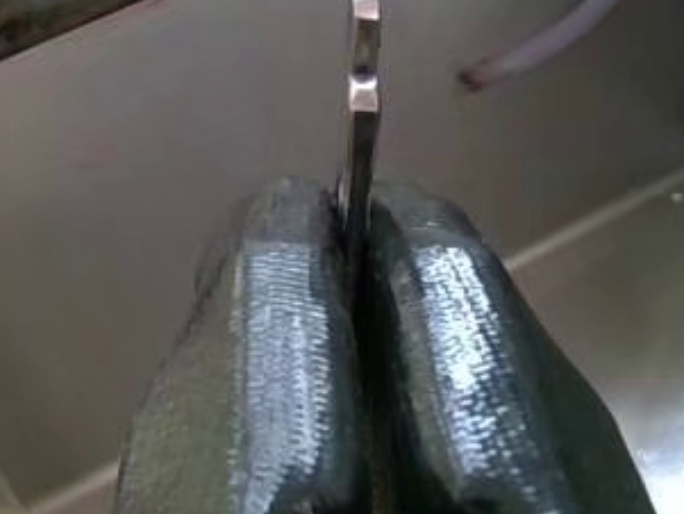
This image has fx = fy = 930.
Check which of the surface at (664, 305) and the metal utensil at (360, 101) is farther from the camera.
surface at (664, 305)
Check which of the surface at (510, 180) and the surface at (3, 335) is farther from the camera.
surface at (510, 180)
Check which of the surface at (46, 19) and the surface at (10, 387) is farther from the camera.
surface at (10, 387)
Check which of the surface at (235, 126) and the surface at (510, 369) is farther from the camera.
surface at (235, 126)
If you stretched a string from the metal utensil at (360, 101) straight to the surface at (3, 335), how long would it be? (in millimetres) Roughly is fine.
340
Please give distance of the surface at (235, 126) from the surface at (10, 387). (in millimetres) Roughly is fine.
151
